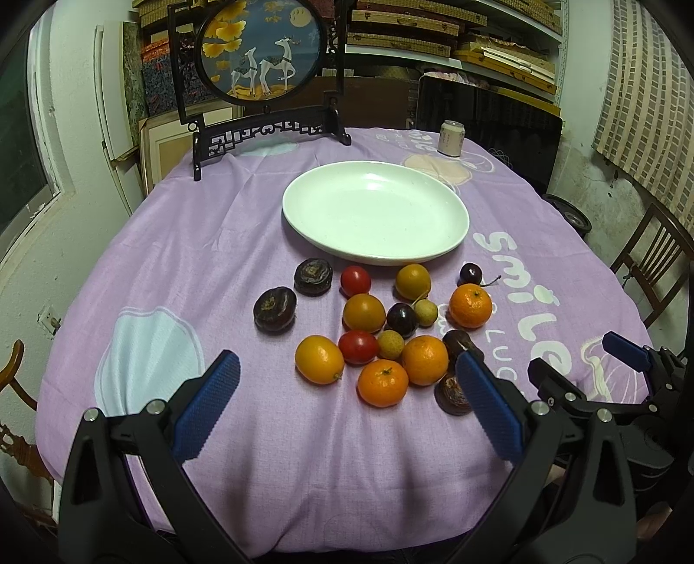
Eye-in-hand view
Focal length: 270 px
(1) How far would I have to move to get from the surface at <412, 198> to the white plate at <375, 213> in a straight line in centimeters? Round it. Number only. Answer "None" if you can't see it.
Solution: 8
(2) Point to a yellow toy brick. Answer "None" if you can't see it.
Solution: None
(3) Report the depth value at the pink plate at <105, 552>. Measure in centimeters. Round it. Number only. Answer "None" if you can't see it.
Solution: None
